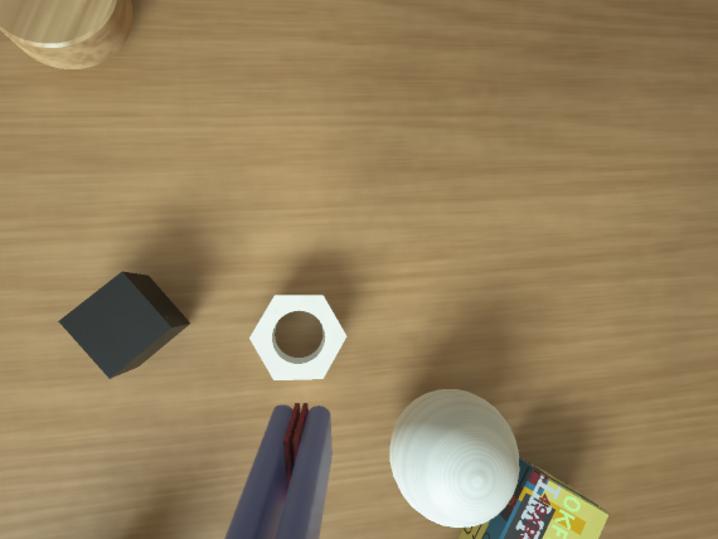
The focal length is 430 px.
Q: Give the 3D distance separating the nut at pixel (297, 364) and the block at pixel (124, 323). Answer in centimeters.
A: 7.5 centimeters.
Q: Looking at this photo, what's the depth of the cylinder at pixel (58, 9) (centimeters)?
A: 19.2 centimeters.
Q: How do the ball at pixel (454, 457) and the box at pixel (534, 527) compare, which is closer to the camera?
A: The ball.
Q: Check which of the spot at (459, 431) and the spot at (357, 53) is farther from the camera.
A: The spot at (357, 53).
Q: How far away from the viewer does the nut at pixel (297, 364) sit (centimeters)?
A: 19.6 centimeters.
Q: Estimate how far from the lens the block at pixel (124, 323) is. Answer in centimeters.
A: 17.7 centimeters.
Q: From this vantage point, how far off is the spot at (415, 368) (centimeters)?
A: 22.3 centimeters.
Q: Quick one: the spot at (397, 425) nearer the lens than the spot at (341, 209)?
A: Yes.
